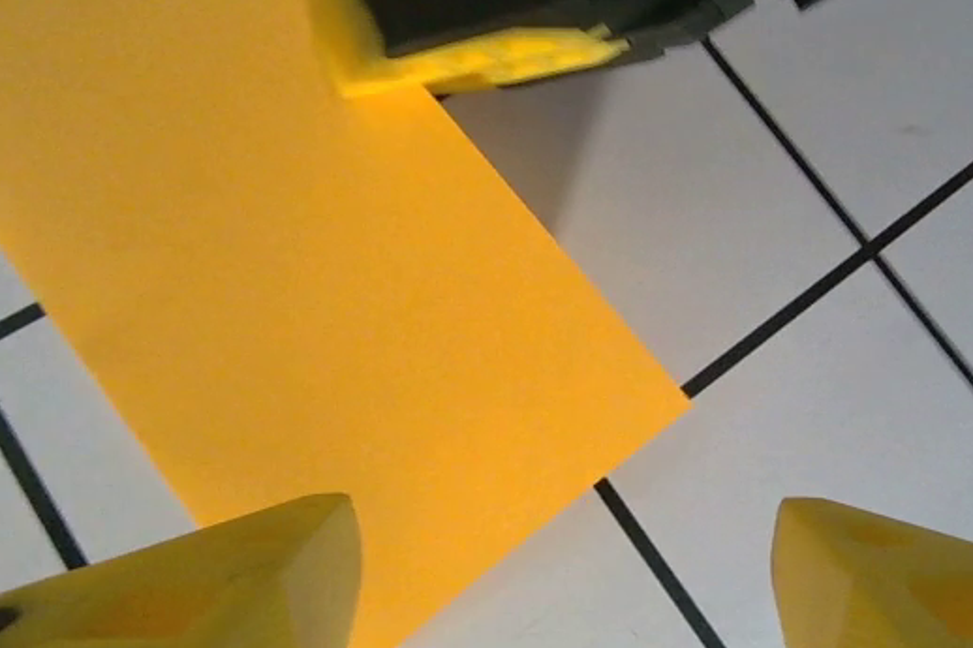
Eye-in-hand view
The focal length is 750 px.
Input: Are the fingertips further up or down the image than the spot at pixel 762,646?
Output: up
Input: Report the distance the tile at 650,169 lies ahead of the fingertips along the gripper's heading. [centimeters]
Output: 12.3
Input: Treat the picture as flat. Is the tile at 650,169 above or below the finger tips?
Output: above
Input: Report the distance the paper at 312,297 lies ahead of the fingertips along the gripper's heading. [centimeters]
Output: 7.0
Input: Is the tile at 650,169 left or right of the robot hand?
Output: right
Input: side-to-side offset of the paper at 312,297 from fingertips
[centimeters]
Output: 5.3 left
